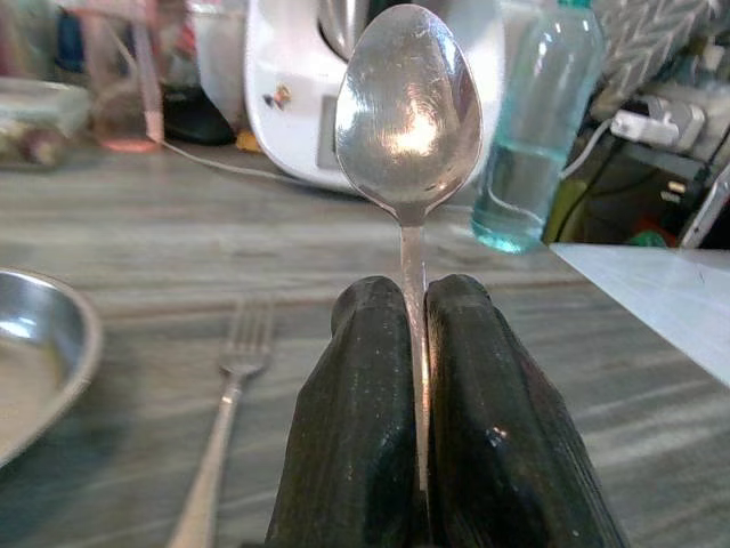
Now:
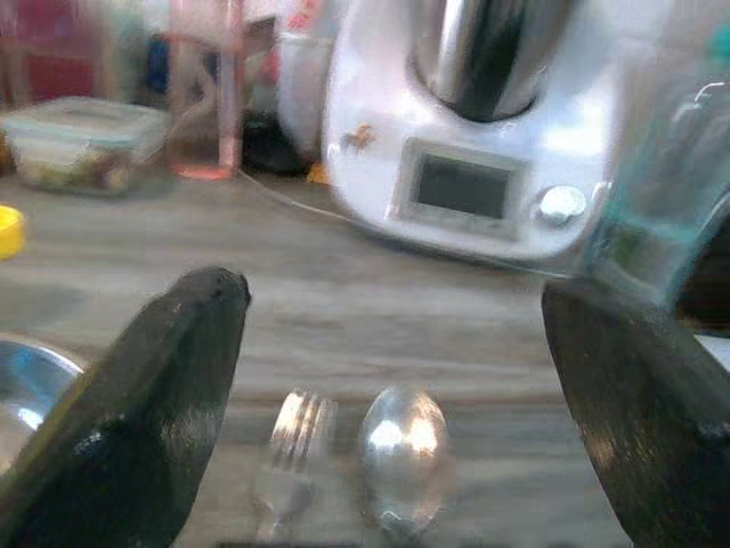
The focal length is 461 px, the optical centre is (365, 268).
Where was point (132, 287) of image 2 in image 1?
[81, 239]
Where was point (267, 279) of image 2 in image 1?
[207, 225]
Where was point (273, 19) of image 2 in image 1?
out of view
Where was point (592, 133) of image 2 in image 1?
[482, 81]
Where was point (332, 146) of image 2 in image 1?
[253, 108]
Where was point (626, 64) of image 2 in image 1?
[505, 20]
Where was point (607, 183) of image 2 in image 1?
[493, 120]
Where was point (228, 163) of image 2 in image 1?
[154, 136]
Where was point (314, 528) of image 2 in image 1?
[270, 381]
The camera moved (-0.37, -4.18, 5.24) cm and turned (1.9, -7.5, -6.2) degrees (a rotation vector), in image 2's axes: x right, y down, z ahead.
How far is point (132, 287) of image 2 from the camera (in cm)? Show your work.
Match in image 1: (81, 239)
Lens distortion: small
With the camera's turn undone = (81, 239) rotated by (-1.9, 7.5, 6.2) degrees = (162, 230)
Shift in y = 230 − 287 = -57 px
Pixels from centre = 230 − 268 = -38 px
Depth = (focal length × move down − pixels from centre × move ahead) ÷ shift = (461 × (-4.18) − (-38) × 5.24) ÷ (-57) = (-1926.98 − (-199.12)) ÷ (-57) = -1727.86 ÷ (-57) = 30.3 cm
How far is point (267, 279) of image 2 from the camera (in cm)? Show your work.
Match in image 1: (207, 225)
Lens distortion: small
With the camera's turn undone = (207, 225) rotated by (-1.9, 7.5, 6.2) degrees = (277, 229)
Shift in y = 229 − 279 = -50 px
Pixels from centre = 229 − 268 = -39 px
Depth = (focal length × move down − pixels from centre × move ahead) ÷ shift = (461 × (-4.18) − (-39) × 5.24) ÷ (-50) = (-1926.98 − (-204.36)) ÷ (-50) = -1722.62 ÷ (-50) = 34.5 cm
